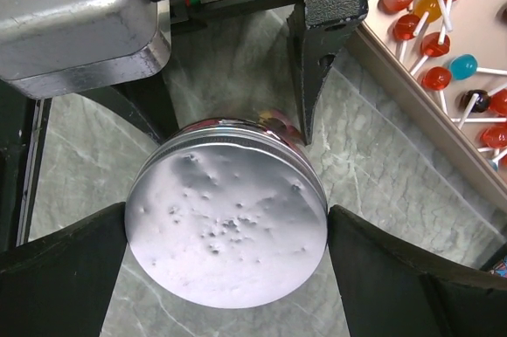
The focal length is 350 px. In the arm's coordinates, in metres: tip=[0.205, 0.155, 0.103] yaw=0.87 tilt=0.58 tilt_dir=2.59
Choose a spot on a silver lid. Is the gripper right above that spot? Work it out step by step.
Silver lid: pixel (226, 233)
Spot straight below the gripper: (225, 212)
Error right in the image ≈ 0.003 m
Error up in the image ≈ -0.002 m
Image right, in the arm's axes = (cos(yaw), sin(yaw)) = (cos(0.87), sin(0.87)) = (0.645, 0.764)
Image up, in the arm's axes = (-sin(yaw), cos(yaw)) = (-0.764, 0.645)
Move = error right × image right + error up × image up = 0.003 × (0.645, 0.764) + (-0.002) × (-0.764, 0.645) = (0.003, 0.001) m
Target = tip + move = (0.205, 0.155) + (0.003, 0.001) = (0.208, 0.156) m
Distance to move = √(0.003² + 0.001²) = 0.003 m
Lined up (within 0.02 m)? 0.003 < 0.02, so yes
